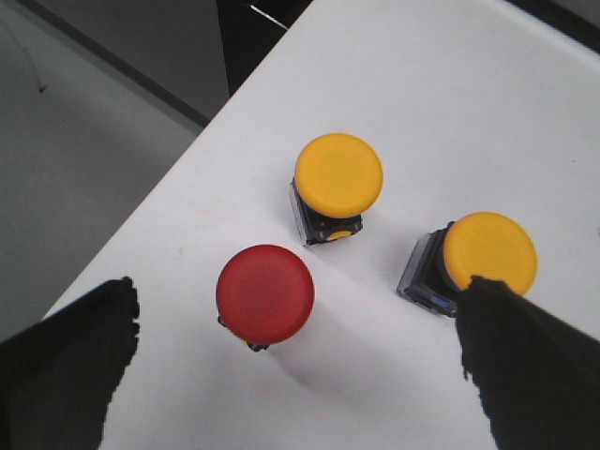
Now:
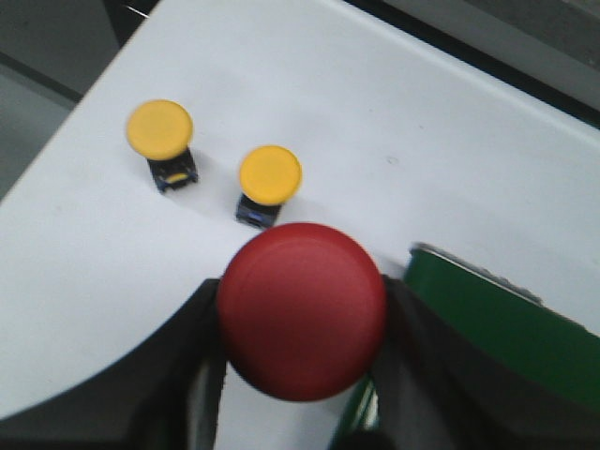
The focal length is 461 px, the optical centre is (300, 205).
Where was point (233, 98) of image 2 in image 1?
[400, 130]
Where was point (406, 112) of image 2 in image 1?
out of view
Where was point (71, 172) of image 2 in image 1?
[198, 207]
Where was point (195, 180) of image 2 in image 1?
[352, 235]
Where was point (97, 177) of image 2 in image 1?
[227, 216]
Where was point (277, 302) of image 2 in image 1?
out of view
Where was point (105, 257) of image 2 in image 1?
hidden
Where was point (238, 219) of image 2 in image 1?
[401, 294]
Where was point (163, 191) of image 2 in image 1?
[310, 244]
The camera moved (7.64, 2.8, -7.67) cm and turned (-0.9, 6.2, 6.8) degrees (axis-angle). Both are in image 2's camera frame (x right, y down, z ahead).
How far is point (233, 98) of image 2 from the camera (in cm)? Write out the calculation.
In image 1: (400, 130)
Lens distortion: small
Without the rotation = (400, 130) rotated by (0.9, -6.2, -6.8) degrees = (339, 116)
Disparity in x = 339 - 233 = 106 px
Pixels from centre = 339 - 300 = 39 px
Depth = (focal length × move right - pixels from centre × move ahead) / disparity = (461 × 7.64 - 39 × (-7.67)) / 106 = (3522.04 - (-299.13)) / 106 = 3821.17 / 106 = 36.0 cm
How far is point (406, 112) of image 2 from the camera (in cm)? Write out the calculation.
In image 1: out of view, so can't triangulate
Depth ≈ 38.3 cm
